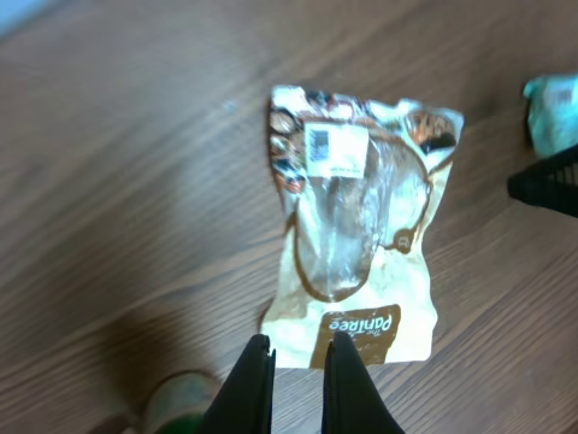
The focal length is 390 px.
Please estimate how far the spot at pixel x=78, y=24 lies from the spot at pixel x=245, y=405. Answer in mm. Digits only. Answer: 295
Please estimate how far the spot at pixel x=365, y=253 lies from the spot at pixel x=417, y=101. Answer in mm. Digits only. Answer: 141
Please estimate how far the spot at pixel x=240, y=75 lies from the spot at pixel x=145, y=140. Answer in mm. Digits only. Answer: 87
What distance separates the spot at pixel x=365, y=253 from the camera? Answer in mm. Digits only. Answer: 319
